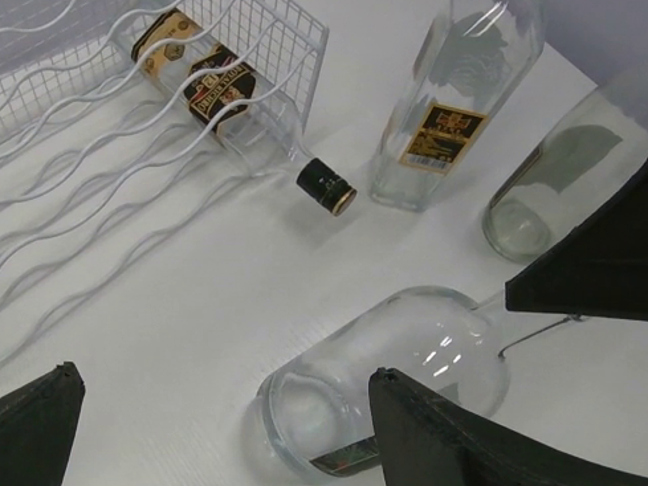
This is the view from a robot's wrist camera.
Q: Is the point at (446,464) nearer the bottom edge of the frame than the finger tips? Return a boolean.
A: true
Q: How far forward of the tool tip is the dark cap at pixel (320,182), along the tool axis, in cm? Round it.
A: 29 centimeters
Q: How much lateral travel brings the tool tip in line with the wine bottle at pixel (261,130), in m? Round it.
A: 0.02 meters right
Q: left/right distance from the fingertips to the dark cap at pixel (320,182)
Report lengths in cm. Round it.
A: 7 centimeters right
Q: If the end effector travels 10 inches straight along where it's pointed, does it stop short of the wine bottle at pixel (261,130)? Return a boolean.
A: true
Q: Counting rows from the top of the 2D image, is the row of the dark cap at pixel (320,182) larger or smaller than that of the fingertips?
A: smaller
